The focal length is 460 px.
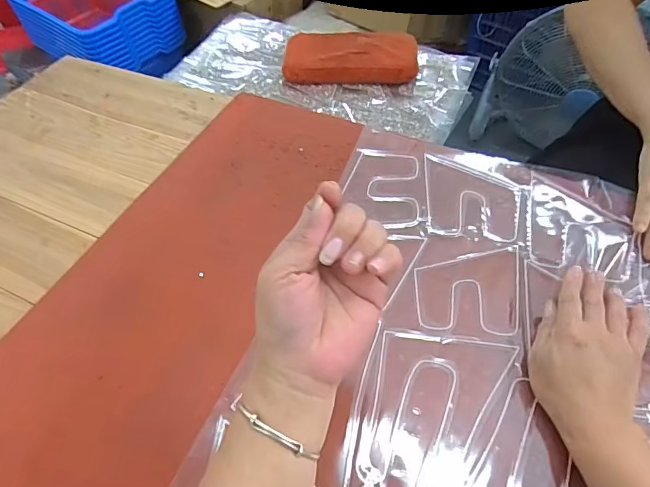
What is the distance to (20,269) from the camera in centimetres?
50.4

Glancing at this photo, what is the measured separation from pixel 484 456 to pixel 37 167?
0.619m

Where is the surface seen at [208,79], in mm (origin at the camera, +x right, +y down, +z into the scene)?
(-237, -334, 934)

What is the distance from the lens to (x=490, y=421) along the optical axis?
0.379 m

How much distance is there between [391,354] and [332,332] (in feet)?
0.513

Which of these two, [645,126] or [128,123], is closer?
[645,126]

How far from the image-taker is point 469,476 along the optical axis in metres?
0.354

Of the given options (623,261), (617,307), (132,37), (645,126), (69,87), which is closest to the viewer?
(617,307)

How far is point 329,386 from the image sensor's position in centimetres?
27.8

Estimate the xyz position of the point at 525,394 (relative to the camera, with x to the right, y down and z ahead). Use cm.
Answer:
(17.2, 12.9, 39.1)

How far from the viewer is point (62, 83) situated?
0.721m

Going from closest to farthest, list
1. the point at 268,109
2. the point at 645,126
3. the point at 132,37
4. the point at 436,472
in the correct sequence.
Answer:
the point at 436,472, the point at 645,126, the point at 268,109, the point at 132,37

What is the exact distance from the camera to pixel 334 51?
2.924 ft

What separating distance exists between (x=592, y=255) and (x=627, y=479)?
225 mm

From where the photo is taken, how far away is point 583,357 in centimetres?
36.3

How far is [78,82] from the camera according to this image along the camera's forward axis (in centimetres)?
72.1

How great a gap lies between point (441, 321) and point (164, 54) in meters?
1.680

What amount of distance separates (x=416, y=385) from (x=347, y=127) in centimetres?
35.7

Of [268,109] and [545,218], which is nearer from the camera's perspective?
[545,218]

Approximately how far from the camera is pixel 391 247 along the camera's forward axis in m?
0.273

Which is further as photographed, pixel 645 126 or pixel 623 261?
pixel 645 126

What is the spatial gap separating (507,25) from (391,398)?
1557 mm

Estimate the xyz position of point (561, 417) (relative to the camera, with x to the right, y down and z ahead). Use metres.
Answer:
(0.184, 0.136, 0.355)
